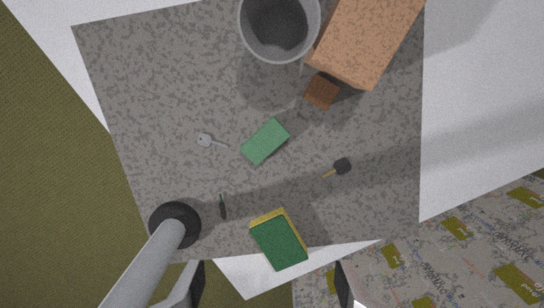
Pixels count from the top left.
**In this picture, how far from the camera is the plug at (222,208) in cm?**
Its depth is about 43.2 cm.

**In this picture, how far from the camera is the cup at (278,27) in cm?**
Its depth is about 34.6 cm.

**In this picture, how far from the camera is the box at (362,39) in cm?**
Its depth is about 27.4 cm.

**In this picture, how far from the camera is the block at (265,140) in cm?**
Its depth is about 38.0 cm.

